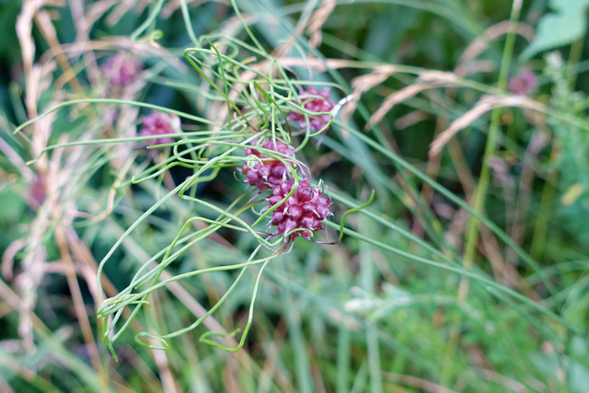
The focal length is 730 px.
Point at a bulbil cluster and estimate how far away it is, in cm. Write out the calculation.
Location: (281, 186)
Opposite edges: (252, 146), (313, 231)
Size in pixels = √((313 - 252)² + (231 - 146)²) = 105 px
Real size ≈ 3.5 cm
Distance = focal length × real size / size in pixels = 730 × 3.5 / 105 = 24.3 cm
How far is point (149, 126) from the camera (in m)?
0.331
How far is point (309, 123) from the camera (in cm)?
28.6
